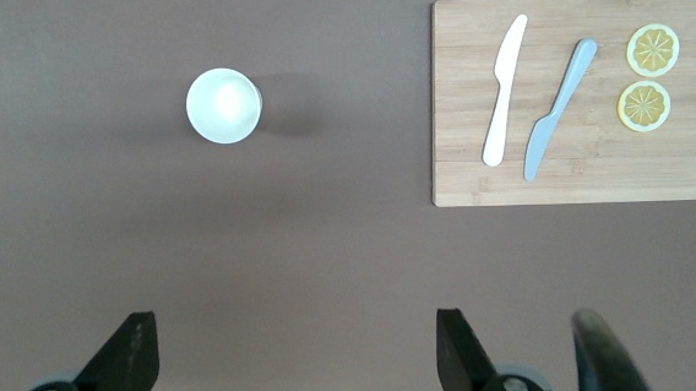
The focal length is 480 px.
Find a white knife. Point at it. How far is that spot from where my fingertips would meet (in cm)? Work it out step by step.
Where the fingertips would meet: at (296, 316), depth ≈ 16.4 cm
White knife: at (511, 44), depth ≈ 53.2 cm
Forward = object depth - fingertip depth = 53.2 - 16.4 = 36.8 cm
Right of the fingertips ≈ 21.8 cm
Down from the fingertips ≈ -17.2 cm
Total distance = √(forward² + right² + down²) = √(36.8² + 21.8² + (-17.2)²) = 46.1 cm
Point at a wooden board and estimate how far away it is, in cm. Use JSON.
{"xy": [596, 161], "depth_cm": 55.0}
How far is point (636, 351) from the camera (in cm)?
59.0
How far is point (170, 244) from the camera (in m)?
0.586
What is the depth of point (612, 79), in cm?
53.7
